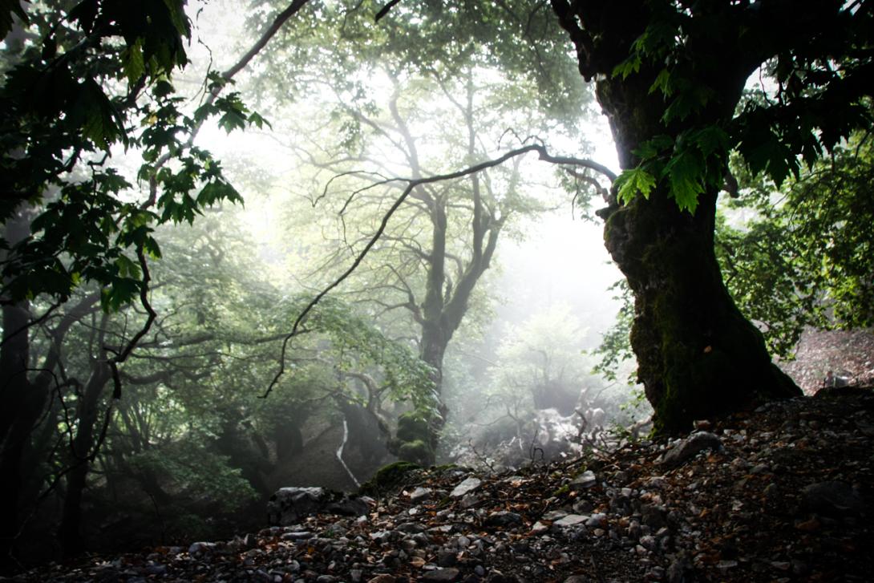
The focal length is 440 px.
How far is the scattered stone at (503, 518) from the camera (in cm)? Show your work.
Endpoints: (486, 519), (521, 519)
Real size ≈ 21.0 cm
Size in pixels = 521 - 486 = 35 px
Distance from the camera = focal length × real size / size in pixels = 440 × 21.0 / 35 = 264.0 cm
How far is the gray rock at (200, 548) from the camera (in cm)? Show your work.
Endpoints: (188, 551), (217, 544)
Real size ≈ 18.3 cm
Size in pixels = √((217 - 188)² + (551 - 544)²) = 30 px
Distance from the camera = focal length × real size / size in pixels = 440 × 18.3 / 30 = 268.4 cm
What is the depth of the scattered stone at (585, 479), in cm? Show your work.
Endpoints: (574, 486), (594, 473)
Real size ≈ 15.9 cm
Size in pixels = √((594 - 574)² + (486 - 473)²) = 24 px
Distance from the camera = focal length × real size / size in pixels = 440 × 15.9 / 24 = 291.5 cm
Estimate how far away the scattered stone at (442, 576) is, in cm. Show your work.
Endpoints: (421, 575), (459, 575)
Real size ≈ 17.5 cm
Size in pixels = 459 - 421 = 38 px
Distance from the camera = focal length × real size / size in pixels = 440 × 17.5 / 38 = 202.6 cm
